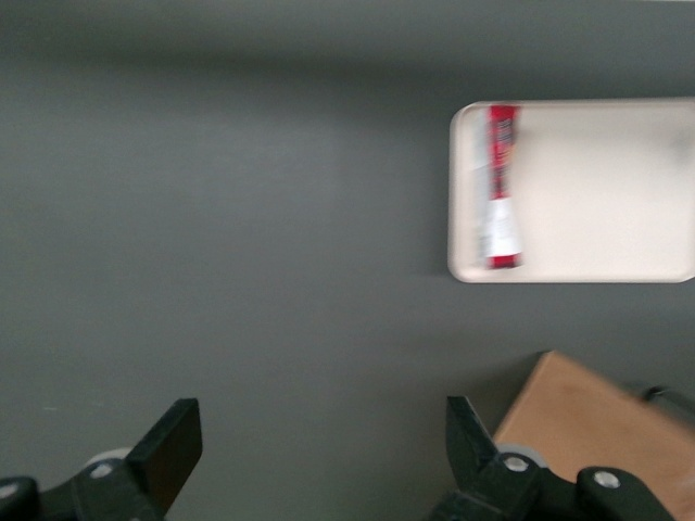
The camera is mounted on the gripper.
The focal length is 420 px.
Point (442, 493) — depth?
~69.4 cm
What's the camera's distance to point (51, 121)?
~65.2 cm
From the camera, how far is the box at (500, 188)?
~54.2 cm
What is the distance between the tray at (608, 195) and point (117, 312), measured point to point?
~78.9 cm
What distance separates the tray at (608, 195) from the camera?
~62.8 cm
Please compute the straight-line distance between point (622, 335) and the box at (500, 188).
~33.1 cm
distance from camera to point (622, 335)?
~65.2 cm
